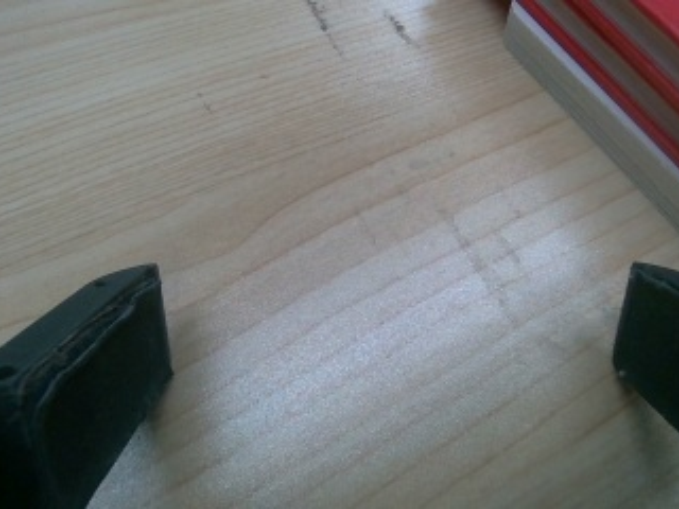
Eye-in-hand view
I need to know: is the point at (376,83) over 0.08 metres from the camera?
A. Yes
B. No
A.
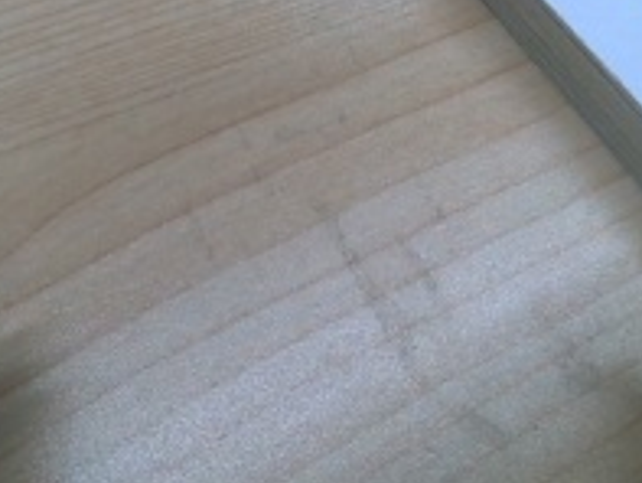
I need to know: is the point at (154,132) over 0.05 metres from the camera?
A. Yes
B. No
A.
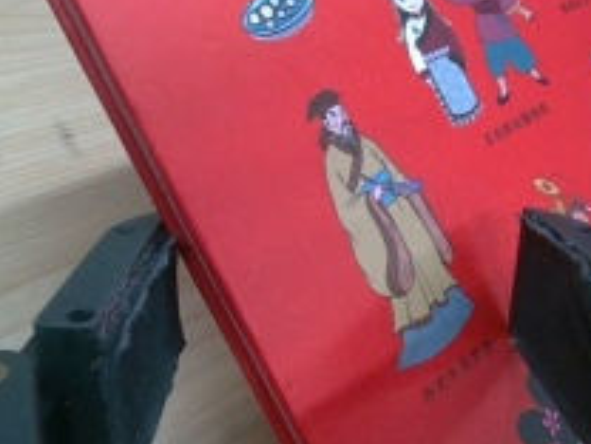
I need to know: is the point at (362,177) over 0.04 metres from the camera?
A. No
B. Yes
B.
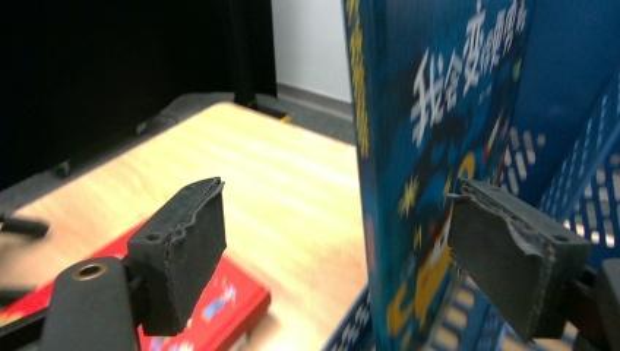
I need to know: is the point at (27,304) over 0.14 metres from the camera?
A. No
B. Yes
B.
